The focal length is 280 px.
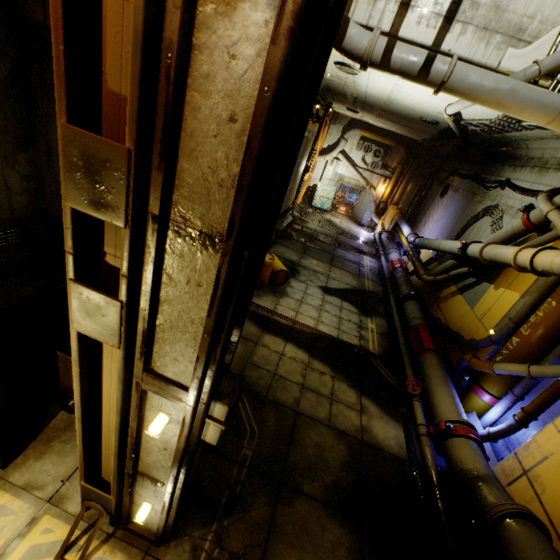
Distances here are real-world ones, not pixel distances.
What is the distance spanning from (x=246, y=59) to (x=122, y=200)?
3.32 feet

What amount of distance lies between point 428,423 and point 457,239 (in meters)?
8.27

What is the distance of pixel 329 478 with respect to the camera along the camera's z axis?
517cm

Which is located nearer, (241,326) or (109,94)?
(109,94)

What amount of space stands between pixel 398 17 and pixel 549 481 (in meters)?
8.99

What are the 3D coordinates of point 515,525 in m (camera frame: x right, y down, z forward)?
(3.52, 3.66, 4.18)

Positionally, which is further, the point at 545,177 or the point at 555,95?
the point at 545,177

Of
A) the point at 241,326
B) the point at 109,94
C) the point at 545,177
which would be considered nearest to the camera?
the point at 109,94

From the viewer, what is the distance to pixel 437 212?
51.3 ft

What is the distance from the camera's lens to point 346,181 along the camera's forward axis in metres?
23.5

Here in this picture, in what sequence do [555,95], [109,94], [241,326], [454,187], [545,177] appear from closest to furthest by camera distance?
[109,94], [241,326], [555,95], [545,177], [454,187]

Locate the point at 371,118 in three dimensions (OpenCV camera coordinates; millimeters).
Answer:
(5863, -10351, 17953)

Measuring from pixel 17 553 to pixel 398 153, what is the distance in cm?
2568

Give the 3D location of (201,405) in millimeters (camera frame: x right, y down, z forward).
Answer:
(-671, 1076, 2400)

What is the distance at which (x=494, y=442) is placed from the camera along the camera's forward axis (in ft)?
21.2

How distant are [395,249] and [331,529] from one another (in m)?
15.5

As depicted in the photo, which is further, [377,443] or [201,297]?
[377,443]

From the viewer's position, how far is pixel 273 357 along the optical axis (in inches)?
290

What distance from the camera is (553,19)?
485cm

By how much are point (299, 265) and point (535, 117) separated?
8.92 meters

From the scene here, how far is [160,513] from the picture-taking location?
129 inches

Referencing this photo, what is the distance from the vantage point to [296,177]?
1630cm

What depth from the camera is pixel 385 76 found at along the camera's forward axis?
7.91 meters
